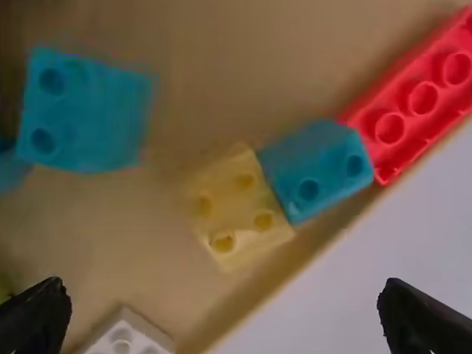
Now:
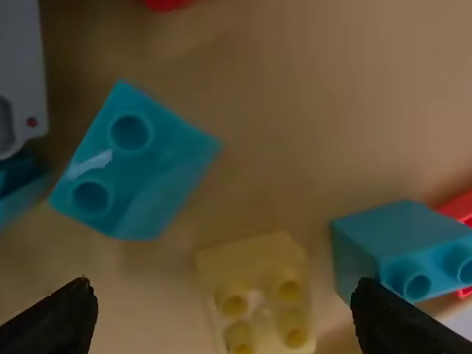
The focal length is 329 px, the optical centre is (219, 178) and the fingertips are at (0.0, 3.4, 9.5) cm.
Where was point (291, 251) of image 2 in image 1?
[239, 151]
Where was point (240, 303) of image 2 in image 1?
[206, 203]
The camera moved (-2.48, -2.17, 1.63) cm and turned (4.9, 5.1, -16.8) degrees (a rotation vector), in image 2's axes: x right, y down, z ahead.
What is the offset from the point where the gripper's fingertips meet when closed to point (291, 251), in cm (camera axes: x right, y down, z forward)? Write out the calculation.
In image 1: (239, 151)
Lens distortion: small
Without the rotation = (239, 151) rotated by (-4.9, -5.1, 16.8) degrees = (213, 181)
Shift in x = 213 − 291 = -78 px
Pixels from centre = 213 − 219 = -6 px
Depth = (focal length × move right − pixels from centre × move ahead) / shift = (329 × (-2.48) − (-6) × 1.63) / (-78) = (-815.92 − (-9.78)) / (-78) = -806.14 / (-78) = 10.3 cm
Right of the camera = (x − centre x) × depth / focal length = (291 − 219) × 10.3 / 329 = 2.3 cm
Down from the camera = (y − centre y) × depth / focal length = (251 − 178) × 10.3 / 329 = 2.3 cm
From the fingertips = (right, down, depth) − fingertips = (2.3, 2.3, 10.3) − (0.0, 3.4, 9.5) = (2.3, -1.1, 0.8) cm
Between the fingers? maybe
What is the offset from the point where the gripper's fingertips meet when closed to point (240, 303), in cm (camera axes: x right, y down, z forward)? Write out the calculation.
In image 1: (206, 203)
Lens distortion: small
Without the rotation = (206, 203) rotated by (-4.9, -5.1, 16.8) degrees = (166, 222)
Shift in y = 222 − 303 = -81 px
Pixels from centre = 222 − 178 = 44 px
Depth = (focal length × move down − pixels from centre × move ahead) / shift = (329 × (-2.17) − 44 × 1.63) / (-81) = (-713.93 − 71.72) / (-81) = -785.65 / (-81) = 9.7 cm
Right of the camera = (x − centre x) × depth / focal length = (240 − 219) × 9.7 / 329 = 0.6 cm
Down from the camera = (y − centre y) × depth / focal length = (303 − 178) × 9.7 / 329 = 3.7 cm
From the fingertips = (right, down, depth) − fingertips = (0.6, 3.7, 9.7) − (0.0, 3.4, 9.5) = (0.6, 0.3, 0.2) cm
Between the fingers? yes
